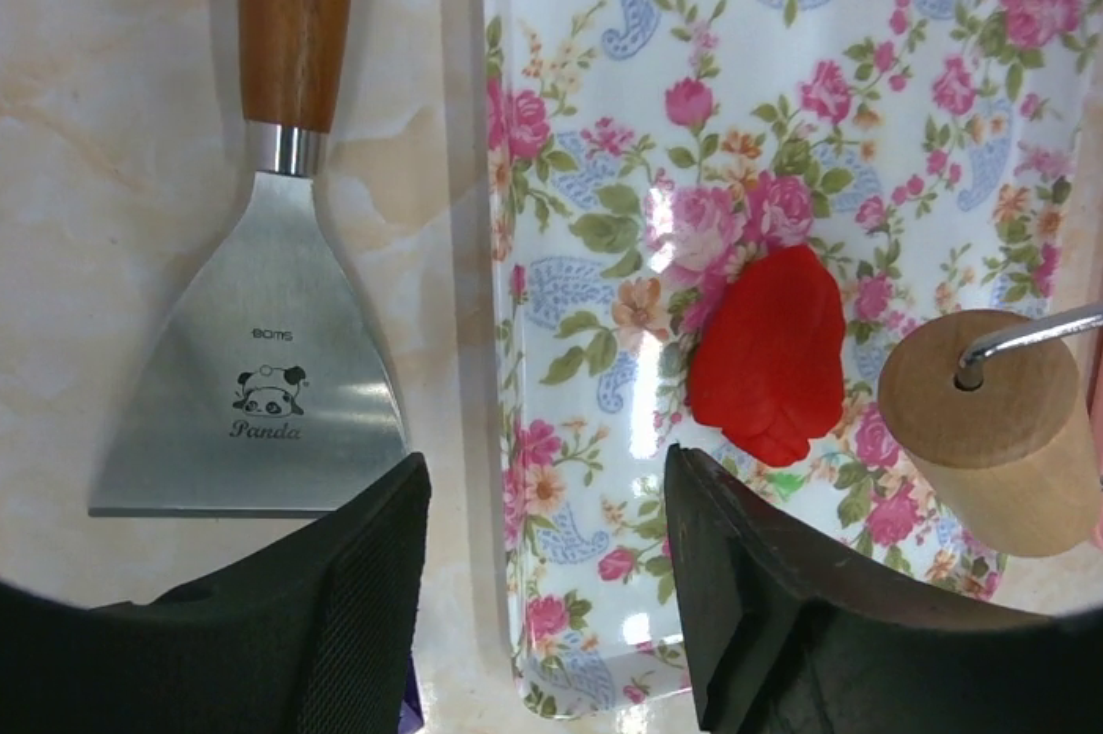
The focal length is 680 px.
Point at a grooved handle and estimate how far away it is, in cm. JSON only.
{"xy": [298, 102], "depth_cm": 15.9}
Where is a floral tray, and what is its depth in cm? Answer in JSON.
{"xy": [719, 132], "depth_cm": 21.1}
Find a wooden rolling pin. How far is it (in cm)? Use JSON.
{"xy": [984, 409], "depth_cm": 15.9}
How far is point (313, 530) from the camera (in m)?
0.099
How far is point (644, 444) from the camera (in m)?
0.231
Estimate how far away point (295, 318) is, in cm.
18.5
